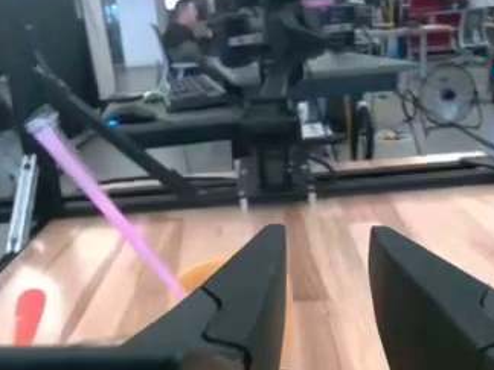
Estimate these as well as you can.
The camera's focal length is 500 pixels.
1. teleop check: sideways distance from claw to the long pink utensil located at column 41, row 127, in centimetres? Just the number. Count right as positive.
-11.5
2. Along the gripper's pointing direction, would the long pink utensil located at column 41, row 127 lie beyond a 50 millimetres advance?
Yes.
